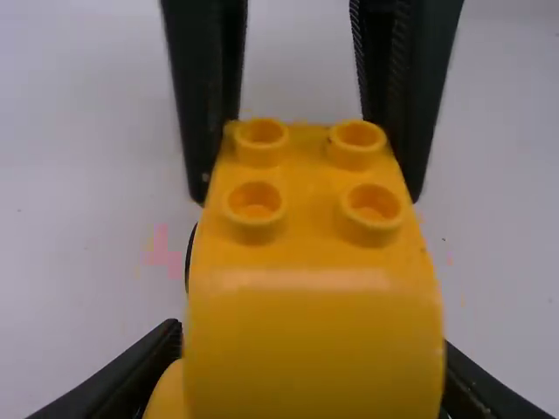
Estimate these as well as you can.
Operator: I want to know the distance between the gripper fingertips and the yellow assembly.
A. 55 mm
B. 30 mm
C. 17 mm
Robot: A
